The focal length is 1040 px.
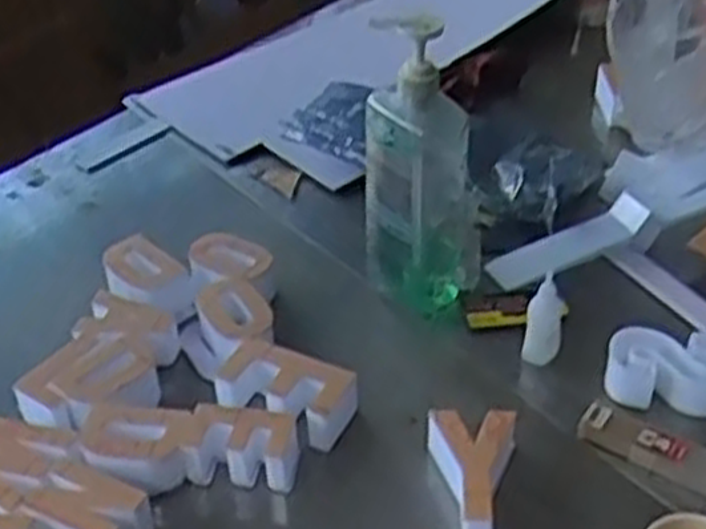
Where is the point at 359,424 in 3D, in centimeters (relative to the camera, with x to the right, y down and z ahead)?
(0.6, 14.1, 90.8)

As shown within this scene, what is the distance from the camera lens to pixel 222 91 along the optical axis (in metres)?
1.331

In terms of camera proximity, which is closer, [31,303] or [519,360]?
[519,360]

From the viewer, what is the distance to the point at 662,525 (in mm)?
698

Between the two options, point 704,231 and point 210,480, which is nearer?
point 210,480

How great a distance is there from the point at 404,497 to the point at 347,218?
353mm

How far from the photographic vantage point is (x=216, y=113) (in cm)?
131.9

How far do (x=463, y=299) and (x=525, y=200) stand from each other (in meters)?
0.137

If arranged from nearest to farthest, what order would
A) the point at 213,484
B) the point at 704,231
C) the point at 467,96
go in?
the point at 213,484, the point at 704,231, the point at 467,96

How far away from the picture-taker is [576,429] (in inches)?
34.92

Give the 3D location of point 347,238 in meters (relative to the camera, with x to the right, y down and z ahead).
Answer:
(-0.005, -0.027, 1.105)

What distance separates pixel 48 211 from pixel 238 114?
10.25 inches

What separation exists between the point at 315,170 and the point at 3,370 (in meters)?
0.415

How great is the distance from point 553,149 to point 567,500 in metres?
0.490

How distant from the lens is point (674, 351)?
90.1 cm

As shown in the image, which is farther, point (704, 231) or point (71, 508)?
point (704, 231)

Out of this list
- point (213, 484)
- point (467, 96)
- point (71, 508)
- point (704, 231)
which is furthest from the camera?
point (467, 96)

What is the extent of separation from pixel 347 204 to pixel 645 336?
39.1 centimetres

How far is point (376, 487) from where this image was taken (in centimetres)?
89.2

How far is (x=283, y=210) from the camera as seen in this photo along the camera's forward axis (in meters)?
1.201

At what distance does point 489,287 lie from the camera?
104.2 centimetres

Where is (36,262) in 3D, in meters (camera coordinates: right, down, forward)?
(-0.342, -0.002, 1.139)

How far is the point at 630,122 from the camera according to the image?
1.216m
